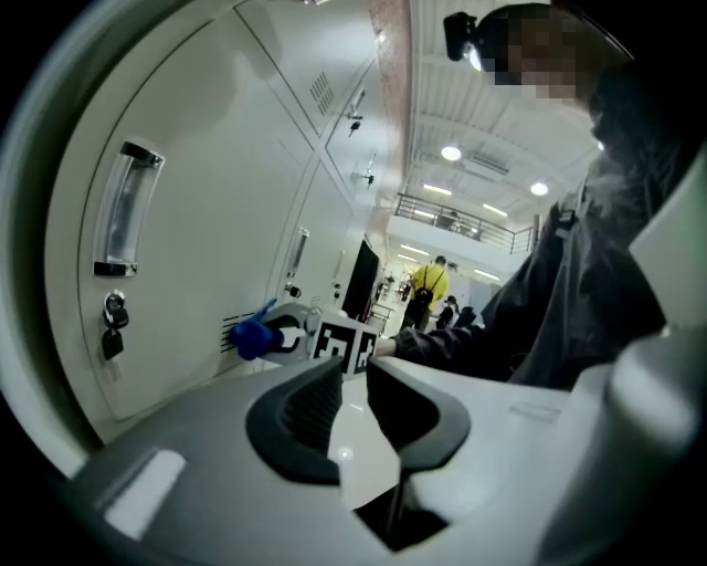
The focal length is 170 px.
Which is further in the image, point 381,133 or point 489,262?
point 489,262

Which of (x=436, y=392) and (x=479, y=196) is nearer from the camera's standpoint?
(x=436, y=392)

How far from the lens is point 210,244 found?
0.153 m

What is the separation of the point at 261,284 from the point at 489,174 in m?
5.873

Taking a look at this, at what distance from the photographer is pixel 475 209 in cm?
461.6

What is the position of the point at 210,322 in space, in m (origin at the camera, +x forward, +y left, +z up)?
(0.175, 0.189, -0.052)

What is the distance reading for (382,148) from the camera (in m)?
0.630

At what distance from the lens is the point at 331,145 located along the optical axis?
0.301 meters

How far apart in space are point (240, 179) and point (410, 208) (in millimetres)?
5642

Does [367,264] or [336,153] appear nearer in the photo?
[336,153]

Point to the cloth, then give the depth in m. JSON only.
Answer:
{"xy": [251, 338], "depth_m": 0.225}

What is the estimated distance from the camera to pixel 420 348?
284mm

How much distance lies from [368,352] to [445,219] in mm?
5898

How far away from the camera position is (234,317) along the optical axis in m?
0.216

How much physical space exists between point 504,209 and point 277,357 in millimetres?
6748

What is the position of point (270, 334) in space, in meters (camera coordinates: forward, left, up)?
(0.244, 0.136, -0.083)

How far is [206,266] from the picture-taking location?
0.155m

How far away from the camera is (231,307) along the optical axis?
0.678 feet
